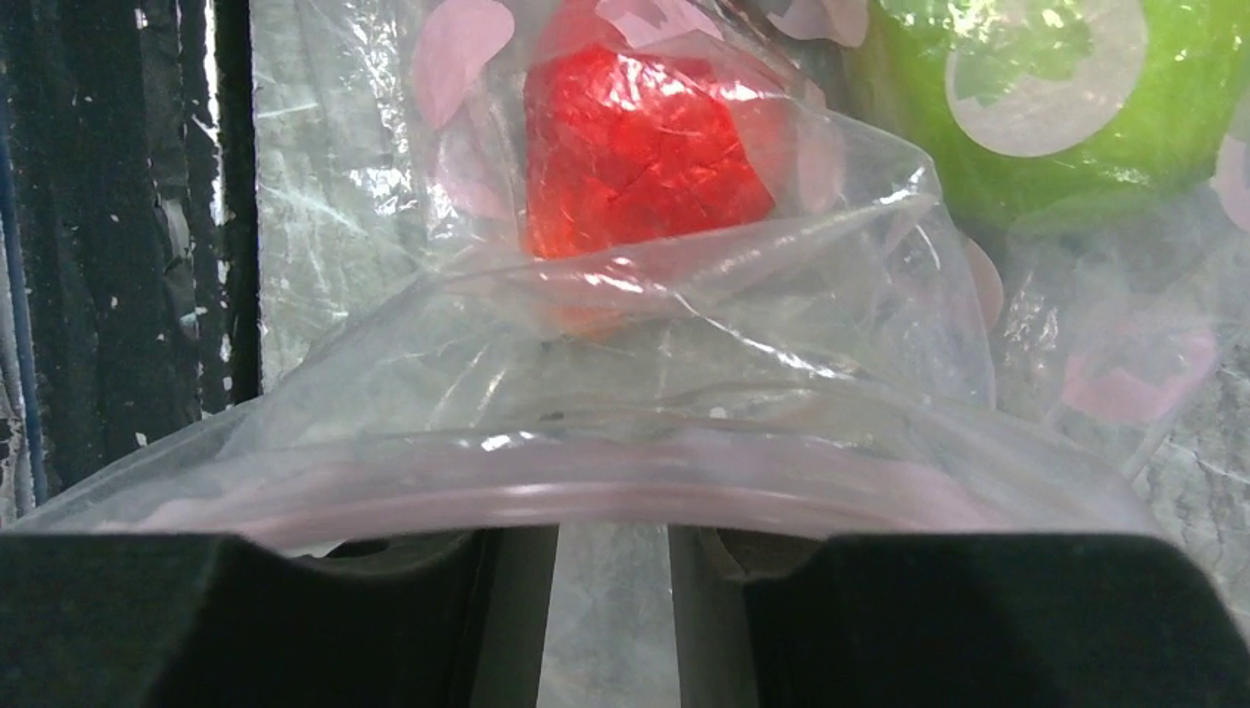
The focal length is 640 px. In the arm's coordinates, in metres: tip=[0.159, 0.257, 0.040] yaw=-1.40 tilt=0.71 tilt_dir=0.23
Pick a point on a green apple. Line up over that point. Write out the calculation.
Green apple: at (1060, 96)
Going straight down, the gripper lands at: (623, 398)
Error right in the picture ≈ 0.085 m
Error up in the picture ≈ 0.070 m
Picture right, in the arm's axes = (cos(yaw), sin(yaw)) = (cos(-1.40), sin(-1.40)) = (0.170, -0.985)
Picture up, in the arm's axes = (-sin(yaw), cos(yaw)) = (0.985, 0.170)
Move = error right × picture right + error up × picture up = 0.085 × (0.170, -0.985) + 0.070 × (0.985, 0.170) = (0.083, -0.072) m
Goal = tip + move = (0.159, 0.257) + (0.083, -0.072) = (0.242, 0.185) m
Length of the move = √(0.083² + (-0.072)²) = 0.110 m
Lined up before the move (within 0.02 m)? 0.110 ≥ 0.02, so no
